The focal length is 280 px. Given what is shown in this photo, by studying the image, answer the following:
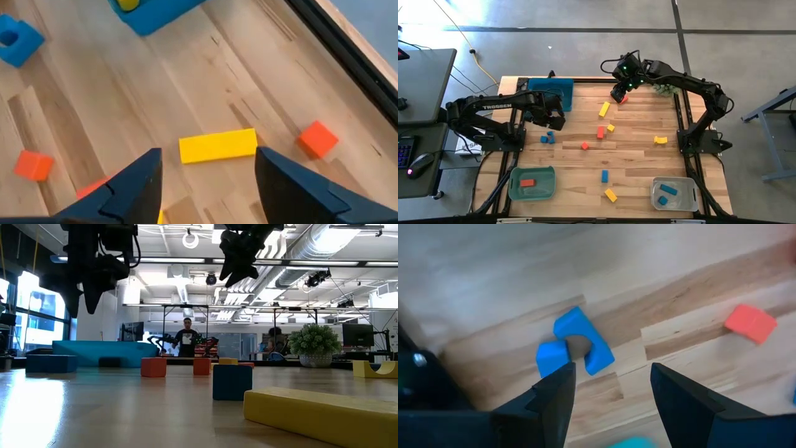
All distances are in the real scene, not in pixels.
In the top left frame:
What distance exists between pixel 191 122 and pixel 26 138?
0.235 meters

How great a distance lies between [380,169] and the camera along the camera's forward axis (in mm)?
315

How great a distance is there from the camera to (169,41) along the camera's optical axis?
0.387 meters

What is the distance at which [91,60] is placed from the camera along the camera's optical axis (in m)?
0.396

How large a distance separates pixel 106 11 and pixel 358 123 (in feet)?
1.215

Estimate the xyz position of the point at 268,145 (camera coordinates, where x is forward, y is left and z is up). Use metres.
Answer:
(0.336, -0.082, -0.040)

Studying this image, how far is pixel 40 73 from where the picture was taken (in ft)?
1.319

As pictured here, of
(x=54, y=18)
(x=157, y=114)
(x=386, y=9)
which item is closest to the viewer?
(x=157, y=114)

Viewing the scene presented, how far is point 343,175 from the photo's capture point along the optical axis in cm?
31.8

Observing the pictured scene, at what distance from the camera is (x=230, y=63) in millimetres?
367

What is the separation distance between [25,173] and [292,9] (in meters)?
0.399

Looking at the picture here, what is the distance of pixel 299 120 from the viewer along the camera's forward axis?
0.339 meters

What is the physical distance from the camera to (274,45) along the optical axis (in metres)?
0.365

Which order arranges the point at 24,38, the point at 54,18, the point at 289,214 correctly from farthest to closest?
the point at 54,18 → the point at 24,38 → the point at 289,214

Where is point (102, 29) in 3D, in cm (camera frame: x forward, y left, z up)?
(40.6, 14.3, 12.3)

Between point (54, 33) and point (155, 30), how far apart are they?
6.32 inches

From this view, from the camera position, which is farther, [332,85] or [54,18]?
[54,18]

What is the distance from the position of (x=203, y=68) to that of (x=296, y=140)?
0.478ft

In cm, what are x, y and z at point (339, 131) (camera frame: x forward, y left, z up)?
(33.0, -16.0, -2.2)

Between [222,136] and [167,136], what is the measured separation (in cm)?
7.2

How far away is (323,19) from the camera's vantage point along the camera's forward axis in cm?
34.7

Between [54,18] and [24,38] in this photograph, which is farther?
[54,18]

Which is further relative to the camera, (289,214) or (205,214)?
(205,214)
